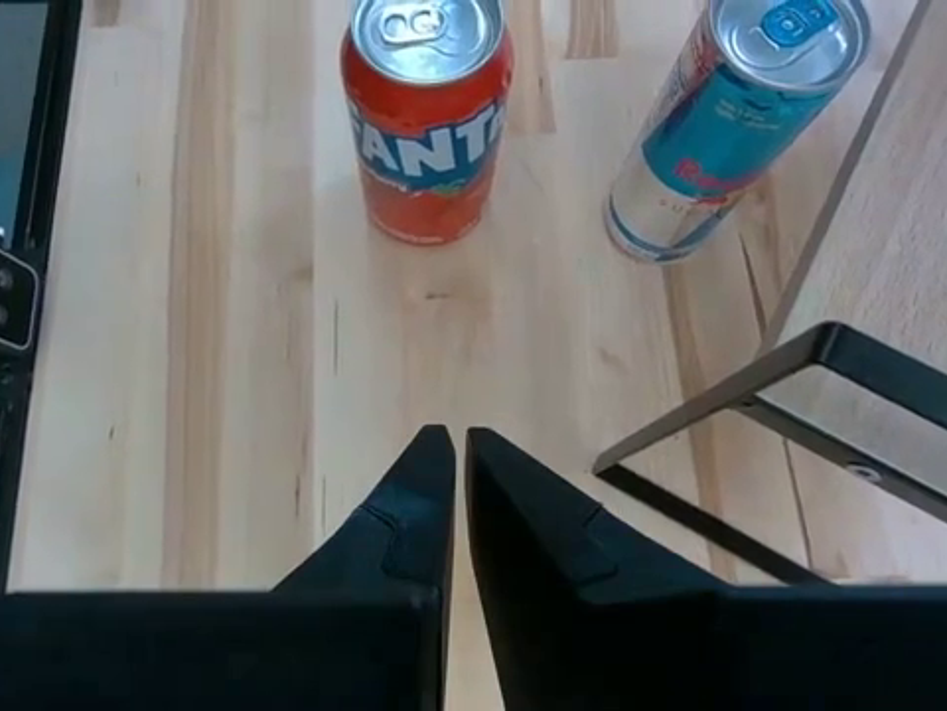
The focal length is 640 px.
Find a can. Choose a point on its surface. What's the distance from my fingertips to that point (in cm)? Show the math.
Where the fingertips would meet: at (472, 459), depth ≈ 10.9 cm
Can: at (425, 50), depth ≈ 22.3 cm
Forward = object depth - fingertip depth = 22.3 - 10.9 = 11.4 cm
Right of the fingertips ≈ -0.5 cm
Down from the fingertips ≈ -12.3 cm
Straight-line distance = sqrt(forward^2 + right^2 + down^2) = sqrt(11.4^2 + (-0.5)^2 + (-12.3)^2) = 16.8 cm
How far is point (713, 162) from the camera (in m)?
0.243
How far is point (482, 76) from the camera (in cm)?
22.4
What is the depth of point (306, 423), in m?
0.309
